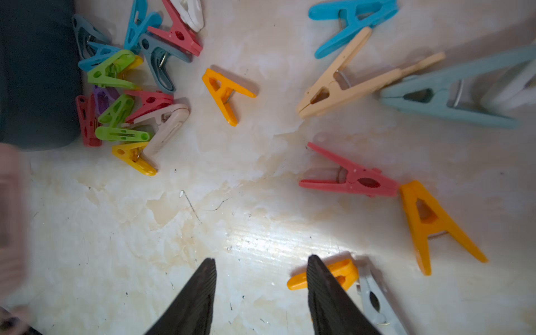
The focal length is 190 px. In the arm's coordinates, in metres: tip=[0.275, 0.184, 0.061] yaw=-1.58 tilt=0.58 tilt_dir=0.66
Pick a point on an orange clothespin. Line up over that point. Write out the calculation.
Orange clothespin: at (343, 269)
Going straight down, the gripper lands at: (290, 232)
Offset right in the image ≈ 0.038 m
Offset up in the image ≈ -0.017 m
Image right, in the arm's axes = (cos(yaw), sin(yaw)) = (cos(-1.58), sin(-1.58)) = (-0.009, -1.000)
Image up, in the arm's axes = (-sin(yaw), cos(yaw)) = (1.000, -0.009)
Move = offset right · image right + offset up · image up = 0.038 · (-0.009, -1.000) + (-0.017) · (1.000, -0.009) = (-0.017, -0.038) m
Goal = tip + move = (0.275, 0.184) + (-0.017, -0.038) = (0.258, 0.146) m
Distance to move = √((-0.017)² + (-0.038)²) = 0.042 m
Lined up before the move (within 0.02 m)? 0.042 ≥ 0.02, so no
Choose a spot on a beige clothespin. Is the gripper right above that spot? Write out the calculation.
Beige clothespin: at (326, 95)
Going straight down, the gripper lands at: (290, 232)
Offset right in the image ≈ 0.027 m
Offset up in the image ≈ 0.093 m
Image right, in the arm's axes = (cos(yaw), sin(yaw)) = (cos(-1.58), sin(-1.58)) = (-0.009, -1.000)
Image up, in the arm's axes = (-sin(yaw), cos(yaw)) = (1.000, -0.009)
Move = offset right · image right + offset up · image up = 0.027 · (-0.009, -1.000) + 0.093 · (1.000, -0.009) = (0.093, -0.028) m
Goal = tip + move = (0.275, 0.184) + (0.093, -0.028) = (0.368, 0.156) m
Distance to move = √(0.093² + (-0.028)²) = 0.097 m
Lined up (within 0.02 m)? 0.097 ≥ 0.02, so no
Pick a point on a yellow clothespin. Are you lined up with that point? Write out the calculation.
Yellow clothespin: at (438, 222)
Going straight down, the gripper lands at: (290, 232)
Offset right in the image ≈ 0.088 m
Offset up in the image ≈ 0.021 m
Image right, in the arm's axes = (cos(yaw), sin(yaw)) = (cos(-1.58), sin(-1.58)) = (-0.009, -1.000)
Image up, in the arm's axes = (-sin(yaw), cos(yaw)) = (1.000, -0.009)
Move = offset right · image right + offset up · image up = 0.088 · (-0.009, -1.000) + 0.021 · (1.000, -0.009) = (0.020, -0.088) m
Goal = tip + move = (0.275, 0.184) + (0.020, -0.088) = (0.295, 0.096) m
Distance to move = √(0.020² + (-0.088)²) = 0.090 m
Lined up (within 0.02 m)? 0.090 ≥ 0.02, so no
